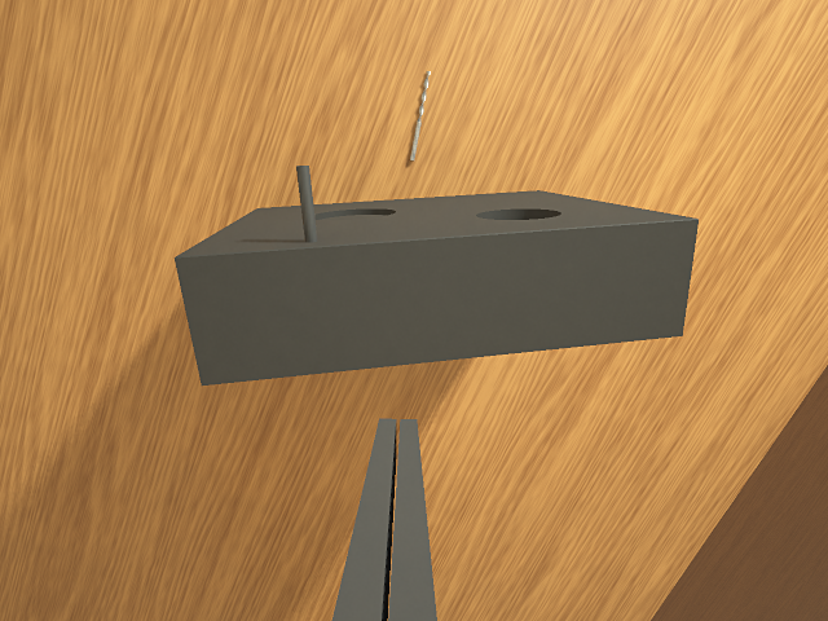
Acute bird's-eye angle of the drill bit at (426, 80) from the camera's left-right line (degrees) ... 79
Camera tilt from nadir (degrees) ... 20
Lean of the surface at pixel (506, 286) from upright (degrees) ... 90
